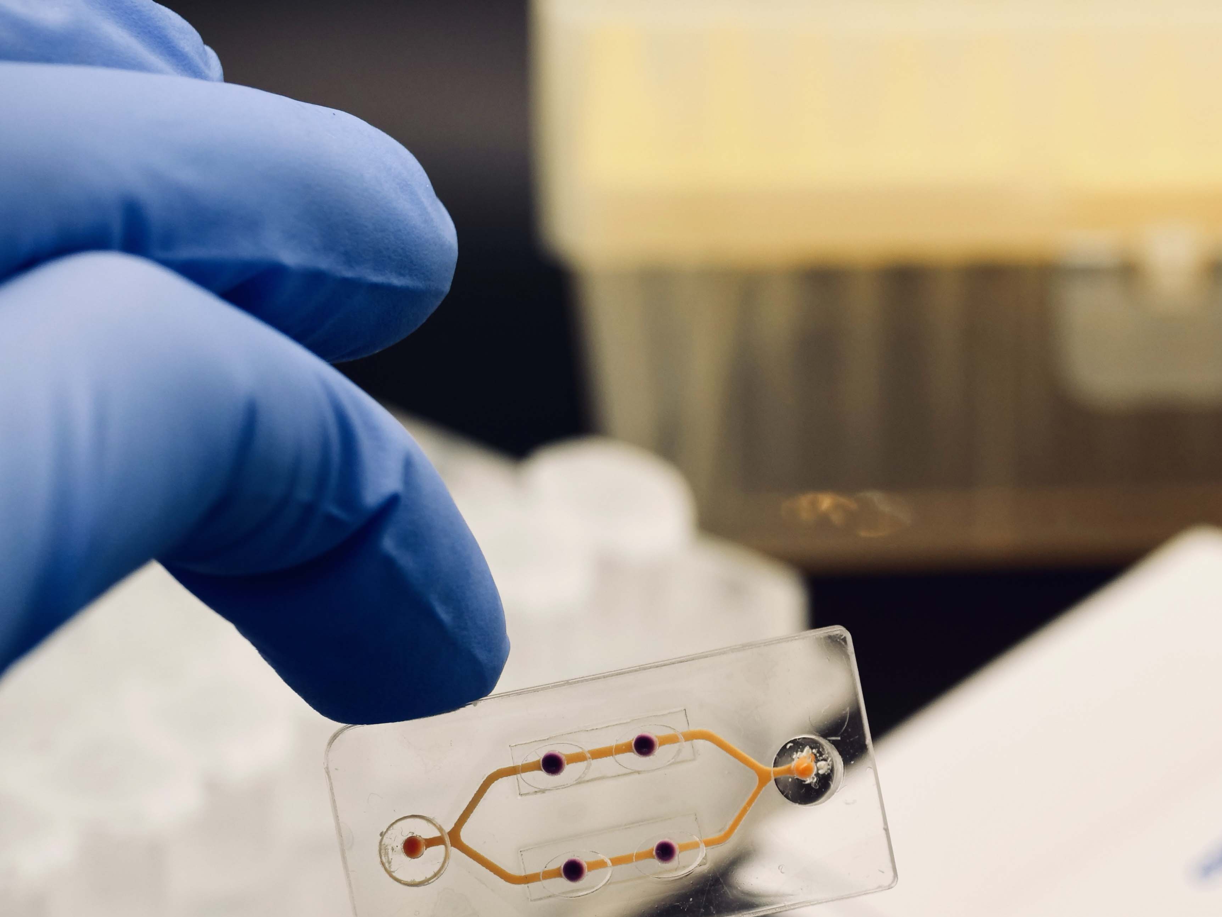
Question: depth of the orange fluid channel
In inches, please.
Answer: Roughly 10.8 in.

Question: Estimate the camera's range to the transparent microfluidic chip @ 618,804. In inches, please.
Answer: Somewhere near 10.9 in.

Question: need distance point 295,623 to the orange fluid channel @ 601,754
In inches, please.
Answer: 1.1 in or so.

Question: Taking 6 in as the threshold, is point 397,840 beyond it from the camera?
Answer: yep

Question: Can you tell how far point 112,513 is from the camera in inches?
Answer: Roughly 9.4 in from the viewpoint.

Question: Camera-to-point 332,228 range in inches?
Answer: Maybe 10.3 in.

Question: How far is point 295,623 from me, looking through this camera in inches?
Answer: Maybe 10.4 in.

